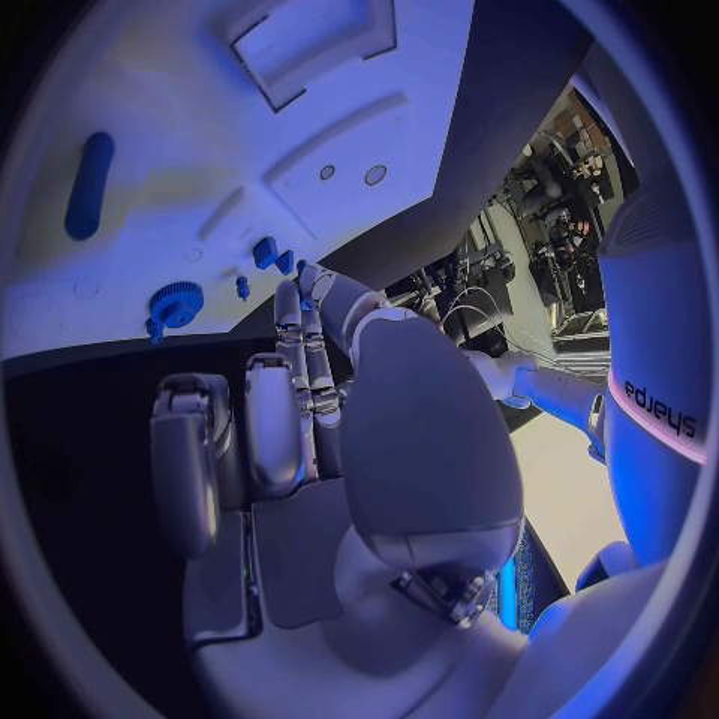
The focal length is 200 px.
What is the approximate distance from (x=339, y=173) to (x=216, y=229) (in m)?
0.11

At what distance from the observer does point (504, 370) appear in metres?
0.40

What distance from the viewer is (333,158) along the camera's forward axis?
0.12 m

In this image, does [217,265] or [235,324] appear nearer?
[217,265]

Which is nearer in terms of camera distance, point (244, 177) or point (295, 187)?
point (244, 177)

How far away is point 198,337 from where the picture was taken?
1.005ft

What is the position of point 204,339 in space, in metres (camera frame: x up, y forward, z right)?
(0.031, 0.325, -0.289)

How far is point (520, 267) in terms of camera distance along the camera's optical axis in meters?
2.26

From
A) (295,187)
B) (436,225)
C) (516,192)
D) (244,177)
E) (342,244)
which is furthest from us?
(516,192)

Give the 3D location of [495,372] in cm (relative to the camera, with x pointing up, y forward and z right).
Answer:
(-2.4, 39.8, 32.4)

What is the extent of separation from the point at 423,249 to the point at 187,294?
1.611 feet

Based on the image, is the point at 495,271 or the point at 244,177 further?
the point at 495,271

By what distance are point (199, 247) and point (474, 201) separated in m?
0.44

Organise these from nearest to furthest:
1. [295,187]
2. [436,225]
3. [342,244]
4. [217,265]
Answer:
[295,187] < [217,265] < [342,244] < [436,225]

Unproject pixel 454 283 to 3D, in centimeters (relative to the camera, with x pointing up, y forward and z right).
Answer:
(24.7, 74.4, 41.0)

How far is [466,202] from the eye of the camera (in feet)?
0.99

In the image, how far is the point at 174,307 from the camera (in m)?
0.15

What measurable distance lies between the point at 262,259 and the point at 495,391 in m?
0.49

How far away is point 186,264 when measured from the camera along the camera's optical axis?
0.14 meters

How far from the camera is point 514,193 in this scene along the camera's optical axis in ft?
5.79

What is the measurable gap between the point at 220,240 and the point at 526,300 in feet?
11.40

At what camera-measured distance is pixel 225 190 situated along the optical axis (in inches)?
4.12

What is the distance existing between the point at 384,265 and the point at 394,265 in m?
0.06
